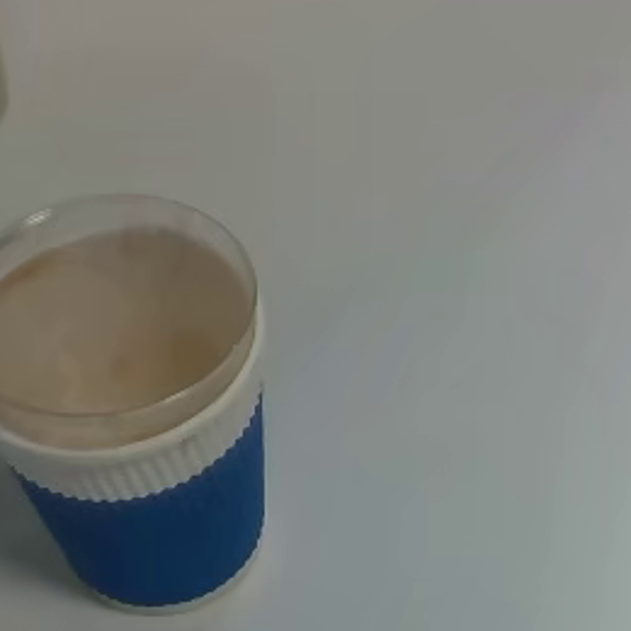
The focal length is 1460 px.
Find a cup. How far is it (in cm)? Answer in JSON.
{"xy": [149, 493], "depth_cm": 34.4}
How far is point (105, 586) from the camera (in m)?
0.391
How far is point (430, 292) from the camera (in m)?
0.475
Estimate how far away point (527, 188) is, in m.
0.506
